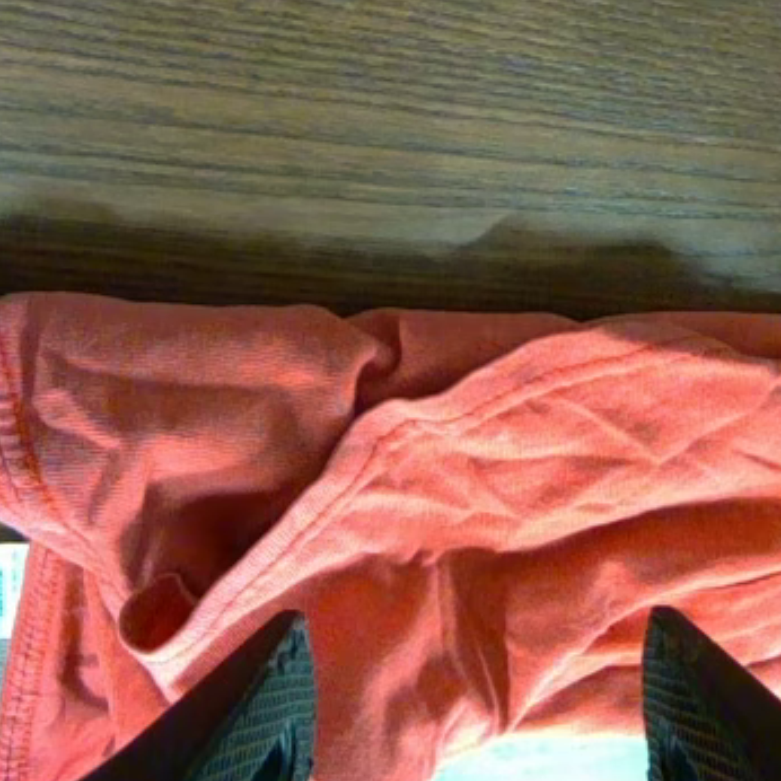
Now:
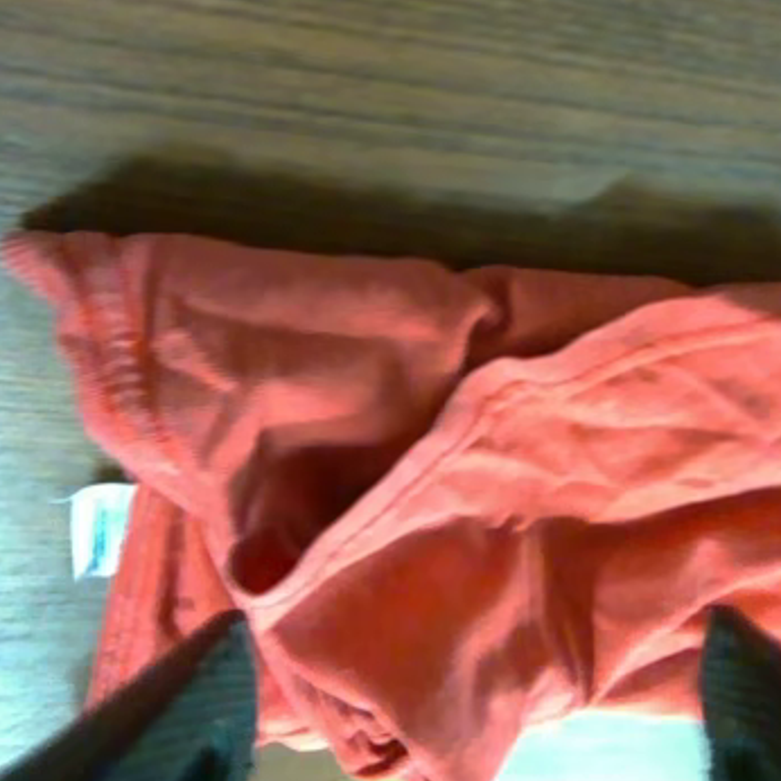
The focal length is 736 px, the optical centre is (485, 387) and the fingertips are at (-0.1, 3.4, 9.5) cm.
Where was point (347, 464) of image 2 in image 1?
[241, 512]
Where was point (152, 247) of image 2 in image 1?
[27, 306]
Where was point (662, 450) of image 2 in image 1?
[559, 478]
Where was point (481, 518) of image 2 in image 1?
[388, 554]
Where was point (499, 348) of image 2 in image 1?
[389, 390]
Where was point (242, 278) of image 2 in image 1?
[124, 333]
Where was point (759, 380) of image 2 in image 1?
[645, 407]
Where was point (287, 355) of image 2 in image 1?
[172, 408]
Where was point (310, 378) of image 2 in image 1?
[197, 429]
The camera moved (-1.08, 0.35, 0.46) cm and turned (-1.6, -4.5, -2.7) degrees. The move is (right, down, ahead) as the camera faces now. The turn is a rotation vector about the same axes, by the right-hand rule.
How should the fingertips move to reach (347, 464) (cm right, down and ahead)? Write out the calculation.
Match in image 1: (241, 512)
Lens distortion: small
Without the rotation = (241, 512) rotated by (1.6, 4.5, 2.7) degrees = (300, 478)
Disparity in x = 300 - 347 = -47 px
Pixels from centre = 300 - 485 = -185 px
Depth = (focal length * move right - pixels from centre * move ahead) / disparity = (736 * (-1.08) - (-185) * 0.46) / (-47) = (-794.88 - (-85.1)) / (-47) = -709.78 / (-47) = 15.1 cm
Right of the camera = (x - centre x) * depth / focal length = (347 - 485) * 15.1 / 736 = -2.8 cm
Down from the camera = (y - centre y) * depth / focal length = (464 - 387) * 15.1 / 736 = 1.6 cm
Offset = (right, down, depth) - fingertips = (-2.8, 1.6, 15.1) - (-0.1, 3.4, 9.5) = (-2.7, -1.8, 5.6) cm
Would the fingertips close on that exact spot? no
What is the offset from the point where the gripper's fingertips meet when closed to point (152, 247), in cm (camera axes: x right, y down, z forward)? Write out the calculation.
Match in image 1: (27, 306)
Lens distortion: small
Without the rotation = (27, 306) rotated by (1.6, 4.5, 2.7) degrees = (107, 270)
Disparity in x = 107 - 152 = -45 px
Pixels from centre = 107 - 485 = -378 px
Depth = (focal length * move right - pixels from centre * move ahead) / disparity = (736 * (-1.08) - (-378) * 0.46) / (-45) = (-794.88 - (-173.88)) / (-45) = -621 / (-45) = 13.8 cm
Right of the camera = (x - centre x) * depth / focal length = (152 - 485) * 13.8 / 736 = -6.2 cm
Down from the camera = (y - centre y) * depth / focal length = (247 - 387) * 13.8 / 736 = -2.6 cm
Offset = (right, down, depth) - fingertips = (-6.2, -2.6, 13.8) - (-0.1, 3.4, 9.5) = (-6.1, -6.0, 4.3) cm
Would the fingertips close on that exact spot? no
